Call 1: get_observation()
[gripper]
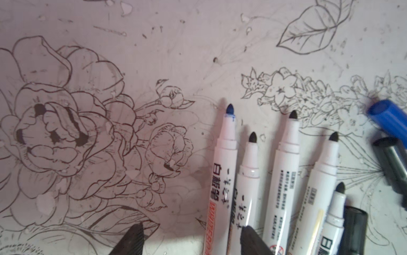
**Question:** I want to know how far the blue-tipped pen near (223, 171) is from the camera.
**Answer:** About 10.4 centimeters

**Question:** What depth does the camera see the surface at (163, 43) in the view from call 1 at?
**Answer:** About 10.8 centimeters

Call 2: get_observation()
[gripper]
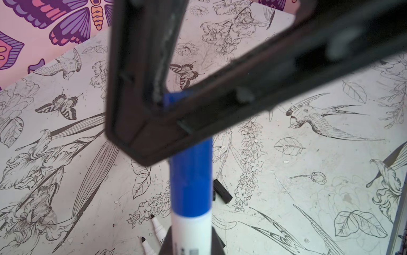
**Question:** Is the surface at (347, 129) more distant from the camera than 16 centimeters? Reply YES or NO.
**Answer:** YES

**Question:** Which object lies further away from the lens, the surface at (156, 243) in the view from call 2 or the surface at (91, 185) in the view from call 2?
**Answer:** The surface at (91, 185) in the view from call 2

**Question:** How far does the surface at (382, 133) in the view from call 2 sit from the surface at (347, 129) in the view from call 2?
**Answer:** About 5.3 centimeters

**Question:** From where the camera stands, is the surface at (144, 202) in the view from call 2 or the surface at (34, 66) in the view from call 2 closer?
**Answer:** The surface at (144, 202) in the view from call 2

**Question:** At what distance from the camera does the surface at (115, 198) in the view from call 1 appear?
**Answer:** About 10.7 centimeters

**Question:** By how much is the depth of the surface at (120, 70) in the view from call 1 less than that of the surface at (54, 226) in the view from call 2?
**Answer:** 13.2 centimeters

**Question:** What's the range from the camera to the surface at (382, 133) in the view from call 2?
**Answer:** About 32.9 centimeters

